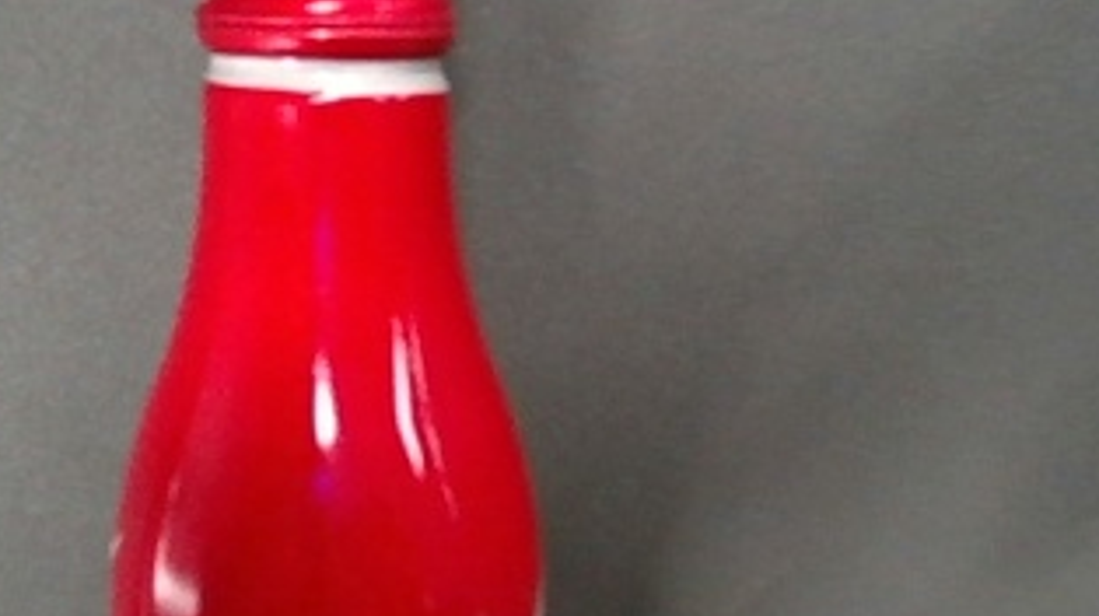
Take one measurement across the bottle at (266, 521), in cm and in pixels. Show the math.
Actual size ≈ 4.4 cm
Endpoints: (120, 521), (537, 521)
Apparent size = 537 - 120 = 417 px
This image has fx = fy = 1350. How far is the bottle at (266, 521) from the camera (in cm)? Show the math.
Depth = focal length × actual size / apparent size = 1350 × 4.4 / 417 = 14.2 cm
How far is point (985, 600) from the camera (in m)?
0.191
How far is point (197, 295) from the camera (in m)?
0.138
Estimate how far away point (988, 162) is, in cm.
17.8
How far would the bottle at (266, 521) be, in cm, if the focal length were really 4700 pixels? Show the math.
Depth = focal length × actual size / apparent size = 4700 × 4.4 / 417 = 49.6 cm
